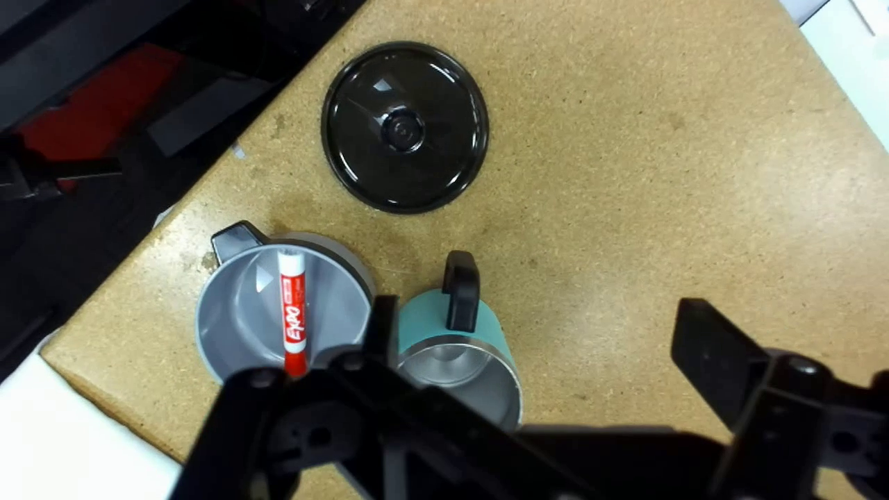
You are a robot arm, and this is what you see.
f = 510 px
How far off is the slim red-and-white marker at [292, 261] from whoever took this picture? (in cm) 36.0 centimetres
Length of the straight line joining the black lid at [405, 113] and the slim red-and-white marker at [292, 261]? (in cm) 13.2 centimetres
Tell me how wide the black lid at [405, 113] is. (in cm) 12.1 centimetres
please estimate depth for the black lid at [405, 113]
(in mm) 362 millimetres
